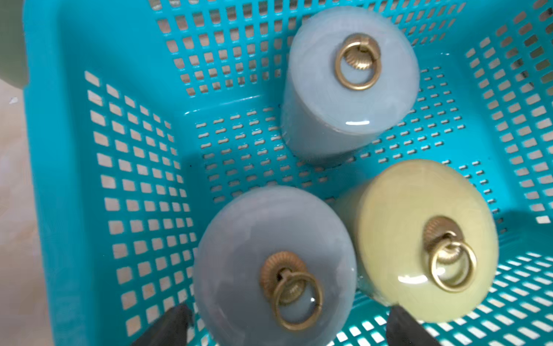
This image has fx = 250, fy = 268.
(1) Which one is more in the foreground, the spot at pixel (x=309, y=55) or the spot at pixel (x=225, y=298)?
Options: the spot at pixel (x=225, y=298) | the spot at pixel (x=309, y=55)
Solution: the spot at pixel (x=225, y=298)
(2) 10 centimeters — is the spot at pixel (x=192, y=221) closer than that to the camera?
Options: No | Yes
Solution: No
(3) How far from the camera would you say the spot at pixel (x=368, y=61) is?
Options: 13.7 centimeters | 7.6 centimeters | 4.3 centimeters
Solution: 13.7 centimeters
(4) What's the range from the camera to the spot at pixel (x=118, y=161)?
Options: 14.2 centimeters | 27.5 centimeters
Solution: 14.2 centimeters
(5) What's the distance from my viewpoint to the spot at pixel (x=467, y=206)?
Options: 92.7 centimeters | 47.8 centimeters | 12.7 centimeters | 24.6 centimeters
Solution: 12.7 centimeters
